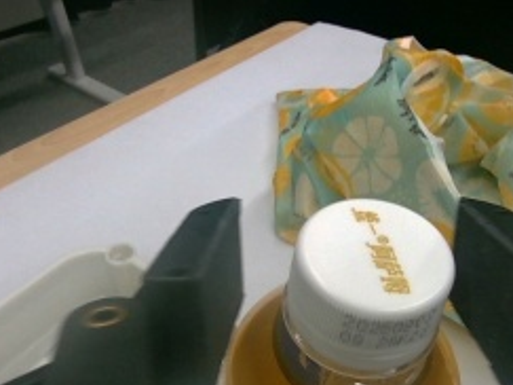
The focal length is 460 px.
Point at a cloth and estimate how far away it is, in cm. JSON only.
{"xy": [461, 130], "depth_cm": 34.9}
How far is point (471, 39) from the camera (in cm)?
114.7
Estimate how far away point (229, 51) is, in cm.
56.0
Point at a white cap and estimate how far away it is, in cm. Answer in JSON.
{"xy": [368, 284], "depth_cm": 7.7}
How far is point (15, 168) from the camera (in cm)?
37.5
